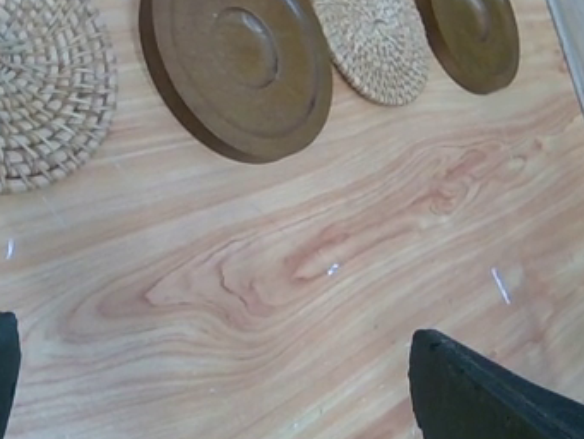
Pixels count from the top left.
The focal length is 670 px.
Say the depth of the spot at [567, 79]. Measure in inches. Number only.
23.2
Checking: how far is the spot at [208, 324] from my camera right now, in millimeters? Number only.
279
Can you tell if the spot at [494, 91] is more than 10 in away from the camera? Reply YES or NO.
YES
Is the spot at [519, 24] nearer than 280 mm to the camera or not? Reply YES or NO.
NO
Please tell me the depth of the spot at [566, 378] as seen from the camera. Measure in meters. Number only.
0.479
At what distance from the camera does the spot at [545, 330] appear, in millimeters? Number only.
475
